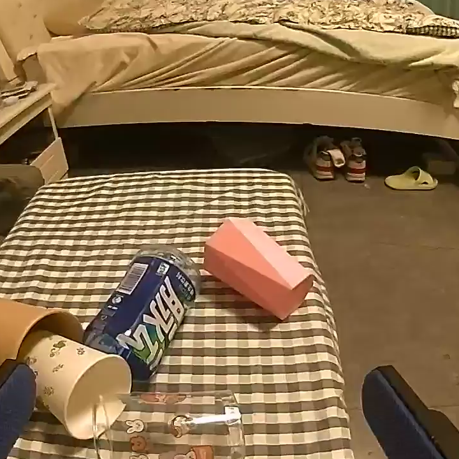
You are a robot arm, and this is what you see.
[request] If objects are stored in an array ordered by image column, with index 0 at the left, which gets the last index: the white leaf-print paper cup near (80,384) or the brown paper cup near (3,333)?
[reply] the white leaf-print paper cup
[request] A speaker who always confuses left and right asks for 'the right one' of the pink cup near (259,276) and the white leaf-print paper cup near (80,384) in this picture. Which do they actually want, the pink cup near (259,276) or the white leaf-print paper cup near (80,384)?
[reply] the white leaf-print paper cup
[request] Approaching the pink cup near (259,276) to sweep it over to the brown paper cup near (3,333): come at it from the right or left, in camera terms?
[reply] right
